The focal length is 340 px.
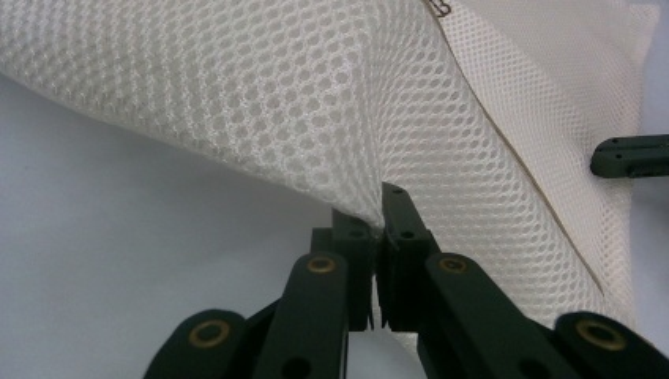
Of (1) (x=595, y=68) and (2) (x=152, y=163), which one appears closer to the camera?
(2) (x=152, y=163)

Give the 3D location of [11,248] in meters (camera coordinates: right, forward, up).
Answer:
(-0.105, 0.111, -0.019)

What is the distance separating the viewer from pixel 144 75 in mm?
83

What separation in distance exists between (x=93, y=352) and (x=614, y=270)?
256 millimetres

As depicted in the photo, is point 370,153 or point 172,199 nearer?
point 370,153

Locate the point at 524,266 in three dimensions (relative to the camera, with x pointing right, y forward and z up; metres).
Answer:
(0.076, 0.137, -0.031)

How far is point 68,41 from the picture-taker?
0.278ft

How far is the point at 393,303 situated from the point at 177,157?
0.107 metres

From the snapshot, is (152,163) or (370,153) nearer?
(370,153)

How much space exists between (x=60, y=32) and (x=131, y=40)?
18mm

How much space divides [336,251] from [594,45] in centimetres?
34.5

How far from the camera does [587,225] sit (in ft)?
0.691

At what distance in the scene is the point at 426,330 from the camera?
7.2 cm

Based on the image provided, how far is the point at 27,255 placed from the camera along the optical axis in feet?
0.366

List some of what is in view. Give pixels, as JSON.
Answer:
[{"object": "mesh", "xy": [316, 101]}]

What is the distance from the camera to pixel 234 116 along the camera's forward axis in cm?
8.2

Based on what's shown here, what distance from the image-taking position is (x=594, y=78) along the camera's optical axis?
277 millimetres

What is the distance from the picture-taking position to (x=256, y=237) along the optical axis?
0.141 metres
